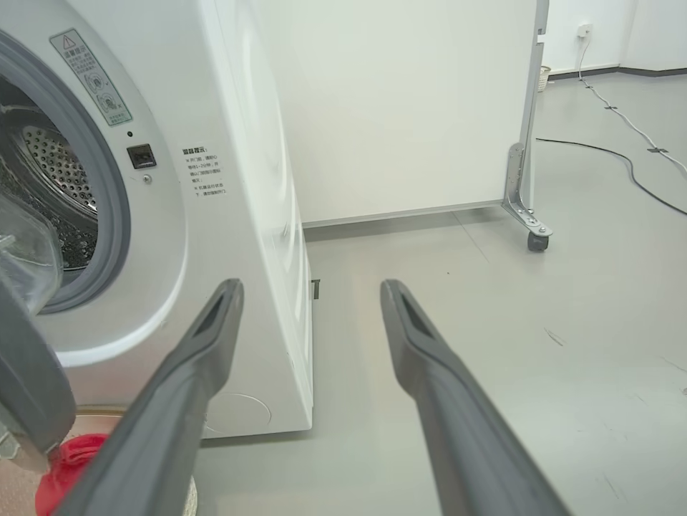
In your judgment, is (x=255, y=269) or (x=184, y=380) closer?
(x=184, y=380)

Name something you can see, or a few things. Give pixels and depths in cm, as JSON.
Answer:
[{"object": "big white front-loading washing machine", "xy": [212, 251], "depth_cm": 33.5}]

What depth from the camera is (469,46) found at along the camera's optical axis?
78.1cm

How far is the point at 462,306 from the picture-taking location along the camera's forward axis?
30.30 inches

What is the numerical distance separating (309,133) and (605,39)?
2.654m

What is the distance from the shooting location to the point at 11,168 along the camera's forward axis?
1.766 feet

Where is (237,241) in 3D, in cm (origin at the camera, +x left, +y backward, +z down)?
(10.2, -33.3, -1.7)

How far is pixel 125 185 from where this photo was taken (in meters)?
0.311

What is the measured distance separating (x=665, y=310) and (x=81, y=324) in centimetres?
97.4

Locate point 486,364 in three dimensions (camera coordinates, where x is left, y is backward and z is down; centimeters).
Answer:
(-24.5, -63.4, 18.4)

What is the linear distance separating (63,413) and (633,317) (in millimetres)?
876

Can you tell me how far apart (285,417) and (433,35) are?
2.538 feet

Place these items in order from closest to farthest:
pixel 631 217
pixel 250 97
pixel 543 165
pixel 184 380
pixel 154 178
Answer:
pixel 184 380
pixel 154 178
pixel 250 97
pixel 631 217
pixel 543 165

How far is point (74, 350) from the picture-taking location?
398 millimetres

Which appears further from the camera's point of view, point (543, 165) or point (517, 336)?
point (543, 165)

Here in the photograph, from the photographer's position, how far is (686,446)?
1.602 ft

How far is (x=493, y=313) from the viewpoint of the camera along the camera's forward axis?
74.4cm

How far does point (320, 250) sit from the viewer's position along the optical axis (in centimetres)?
101.7
